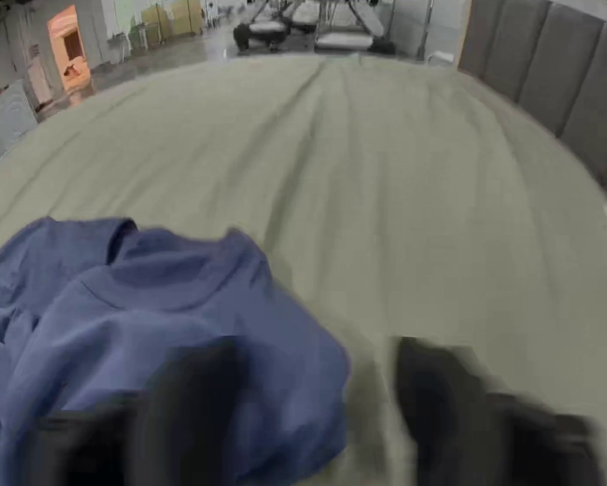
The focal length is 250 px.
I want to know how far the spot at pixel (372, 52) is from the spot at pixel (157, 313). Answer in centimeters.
225.5
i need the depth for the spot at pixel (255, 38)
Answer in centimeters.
241.3
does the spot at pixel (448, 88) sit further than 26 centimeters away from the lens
yes
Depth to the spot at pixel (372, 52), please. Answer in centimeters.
157.6
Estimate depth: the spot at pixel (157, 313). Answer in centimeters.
10.9
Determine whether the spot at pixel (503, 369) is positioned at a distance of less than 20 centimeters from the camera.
yes
